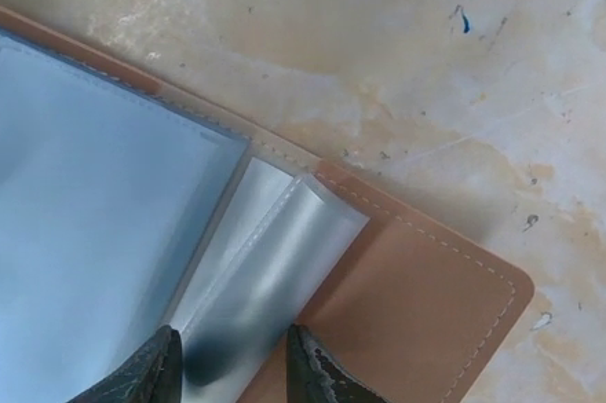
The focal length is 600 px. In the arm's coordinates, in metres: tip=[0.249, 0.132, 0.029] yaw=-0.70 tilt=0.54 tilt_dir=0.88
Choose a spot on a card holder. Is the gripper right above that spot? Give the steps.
Card holder: at (37, 238)
Where the gripper would land: (233, 337)
Offset right in the image ≈ -0.048 m
Offset up in the image ≈ 0.024 m
Image right, in the arm's axes = (cos(yaw), sin(yaw)) = (cos(-0.70), sin(-0.70)) = (0.765, -0.644)
Image up, in the arm's axes = (-sin(yaw), cos(yaw)) = (0.644, 0.765)
Move = offset right × image right + offset up × image up = -0.048 × (0.765, -0.644) + 0.024 × (0.644, 0.765) = (-0.021, 0.049) m
Target = tip + move = (0.249, 0.132) + (-0.021, 0.049) = (0.228, 0.181) m
Distance to move = √((-0.021)² + 0.049²) = 0.053 m
Lined up (within 0.02 m)? 0.053 ≥ 0.02, so no
